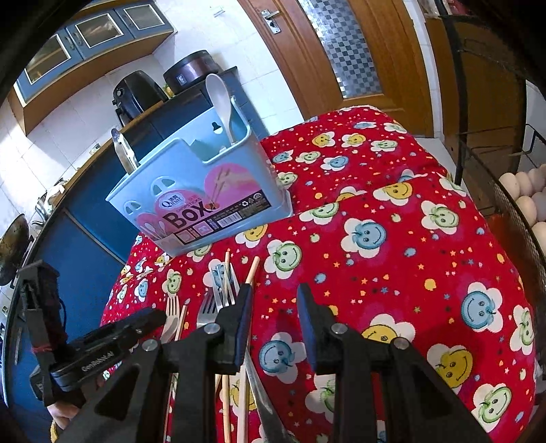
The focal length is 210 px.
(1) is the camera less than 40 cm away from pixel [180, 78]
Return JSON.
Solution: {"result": false}
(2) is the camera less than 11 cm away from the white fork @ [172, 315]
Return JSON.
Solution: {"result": false}
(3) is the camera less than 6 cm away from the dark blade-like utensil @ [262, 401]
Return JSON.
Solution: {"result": false}
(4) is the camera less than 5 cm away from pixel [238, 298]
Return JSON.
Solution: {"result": false}
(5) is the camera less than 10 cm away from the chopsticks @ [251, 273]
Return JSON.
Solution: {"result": false}
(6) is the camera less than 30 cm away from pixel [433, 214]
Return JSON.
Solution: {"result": true}
